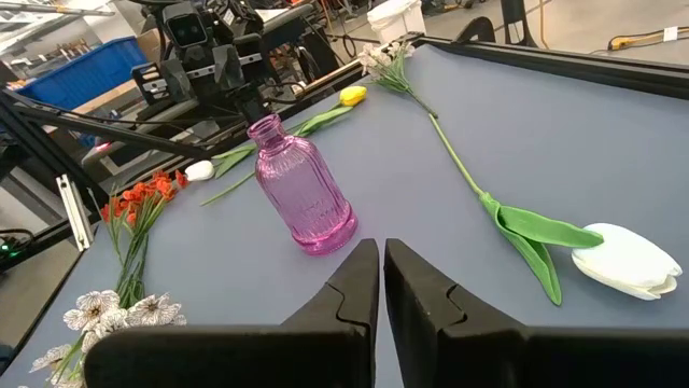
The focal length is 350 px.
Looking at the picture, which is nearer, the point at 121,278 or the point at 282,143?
the point at 282,143

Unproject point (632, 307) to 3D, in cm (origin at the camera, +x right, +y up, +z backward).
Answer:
(15.2, -6.0, -18.4)

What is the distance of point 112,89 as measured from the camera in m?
2.061

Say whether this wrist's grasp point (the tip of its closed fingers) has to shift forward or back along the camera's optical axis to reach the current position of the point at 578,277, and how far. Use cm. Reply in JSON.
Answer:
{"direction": "forward", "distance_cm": 9.9}

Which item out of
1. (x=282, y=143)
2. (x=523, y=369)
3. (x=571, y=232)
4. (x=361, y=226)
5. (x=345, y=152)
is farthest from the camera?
(x=345, y=152)

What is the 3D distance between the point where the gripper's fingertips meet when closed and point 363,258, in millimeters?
21

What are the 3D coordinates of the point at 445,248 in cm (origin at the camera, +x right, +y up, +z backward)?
(7.5, -4.0, -27.0)

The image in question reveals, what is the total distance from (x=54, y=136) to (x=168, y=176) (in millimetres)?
208

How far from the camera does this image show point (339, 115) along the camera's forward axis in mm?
592

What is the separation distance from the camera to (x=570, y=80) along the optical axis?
38.6 cm

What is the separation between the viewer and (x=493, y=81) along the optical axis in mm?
463

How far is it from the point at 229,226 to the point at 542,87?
413mm

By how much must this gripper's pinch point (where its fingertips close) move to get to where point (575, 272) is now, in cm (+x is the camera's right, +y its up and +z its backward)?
(12.9, -2.8, -10.3)

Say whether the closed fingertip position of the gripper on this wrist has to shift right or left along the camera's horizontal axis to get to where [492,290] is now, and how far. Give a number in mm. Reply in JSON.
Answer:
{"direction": "right", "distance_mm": 83}

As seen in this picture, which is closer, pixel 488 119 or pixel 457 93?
pixel 488 119

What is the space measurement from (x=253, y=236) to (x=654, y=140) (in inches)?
15.12

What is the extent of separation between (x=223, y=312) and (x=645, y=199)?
344 millimetres

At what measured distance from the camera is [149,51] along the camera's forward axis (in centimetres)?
218.0

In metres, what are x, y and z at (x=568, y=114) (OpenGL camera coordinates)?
(0.215, 0.080, -0.337)

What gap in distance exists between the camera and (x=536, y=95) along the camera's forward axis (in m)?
0.389

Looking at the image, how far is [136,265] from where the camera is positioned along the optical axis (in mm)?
471

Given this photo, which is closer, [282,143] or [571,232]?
[571,232]

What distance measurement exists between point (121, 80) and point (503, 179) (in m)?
2.401

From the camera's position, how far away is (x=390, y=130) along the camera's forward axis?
0.472 m

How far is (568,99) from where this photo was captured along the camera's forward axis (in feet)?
1.170

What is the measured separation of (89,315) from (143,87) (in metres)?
0.338

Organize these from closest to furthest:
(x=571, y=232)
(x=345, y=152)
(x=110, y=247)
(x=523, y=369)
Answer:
(x=523, y=369)
(x=571, y=232)
(x=345, y=152)
(x=110, y=247)
